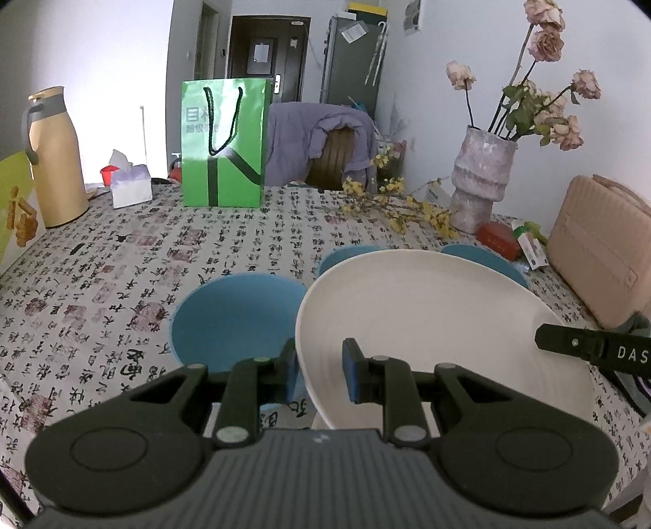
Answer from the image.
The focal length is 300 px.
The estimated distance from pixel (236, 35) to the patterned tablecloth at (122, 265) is 507.1 centimetres.
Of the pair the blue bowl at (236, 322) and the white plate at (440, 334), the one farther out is the blue bowl.
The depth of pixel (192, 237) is 52.4 centimetres.
